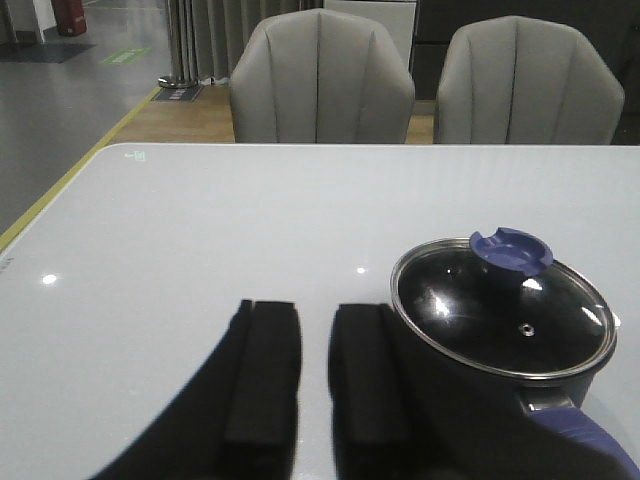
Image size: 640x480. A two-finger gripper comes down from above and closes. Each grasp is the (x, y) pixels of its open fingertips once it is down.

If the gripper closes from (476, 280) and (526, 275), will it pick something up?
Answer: No

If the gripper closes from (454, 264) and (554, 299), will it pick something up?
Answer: Yes

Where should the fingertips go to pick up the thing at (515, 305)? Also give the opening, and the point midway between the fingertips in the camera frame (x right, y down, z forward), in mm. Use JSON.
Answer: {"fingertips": [[450, 265], [558, 296]], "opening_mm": 82, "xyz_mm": [144, 50, 391]}

